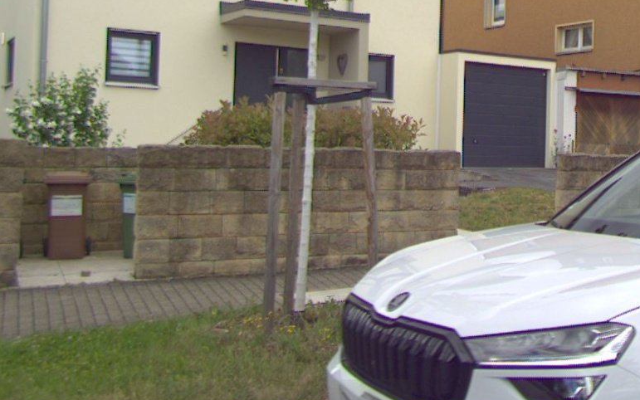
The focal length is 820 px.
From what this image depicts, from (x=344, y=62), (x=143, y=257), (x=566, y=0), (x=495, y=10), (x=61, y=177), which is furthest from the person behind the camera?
(x=495, y=10)

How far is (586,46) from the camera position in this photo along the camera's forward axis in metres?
21.9

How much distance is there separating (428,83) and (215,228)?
11.3 metres

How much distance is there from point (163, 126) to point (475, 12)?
539 inches

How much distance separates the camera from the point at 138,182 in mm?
8495

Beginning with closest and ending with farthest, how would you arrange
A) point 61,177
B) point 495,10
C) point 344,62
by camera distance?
point 61,177 → point 344,62 → point 495,10

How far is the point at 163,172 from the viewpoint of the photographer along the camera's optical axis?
8.57 meters

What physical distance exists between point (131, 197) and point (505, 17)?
1916 cm

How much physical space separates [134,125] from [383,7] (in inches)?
235

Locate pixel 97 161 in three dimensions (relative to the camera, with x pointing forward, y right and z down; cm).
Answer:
(1034, -254, -47)

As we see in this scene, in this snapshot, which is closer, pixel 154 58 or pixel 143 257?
pixel 143 257

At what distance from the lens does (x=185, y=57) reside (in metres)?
16.8

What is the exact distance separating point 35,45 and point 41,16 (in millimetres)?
536

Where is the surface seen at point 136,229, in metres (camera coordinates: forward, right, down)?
(8.53, -1.72, 0.25)

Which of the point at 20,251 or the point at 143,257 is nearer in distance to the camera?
the point at 143,257

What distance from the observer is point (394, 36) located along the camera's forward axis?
18.6 meters

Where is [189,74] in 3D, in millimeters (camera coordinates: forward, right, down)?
(16865, -2500, -2414)

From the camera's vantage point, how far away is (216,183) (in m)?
8.73

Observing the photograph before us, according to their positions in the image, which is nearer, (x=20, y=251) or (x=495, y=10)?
(x=20, y=251)

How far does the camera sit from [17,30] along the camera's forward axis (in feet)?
55.4

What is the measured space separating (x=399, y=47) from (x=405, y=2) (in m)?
1.03

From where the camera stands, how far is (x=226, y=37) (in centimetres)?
1705

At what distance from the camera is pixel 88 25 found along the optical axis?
16.0 meters
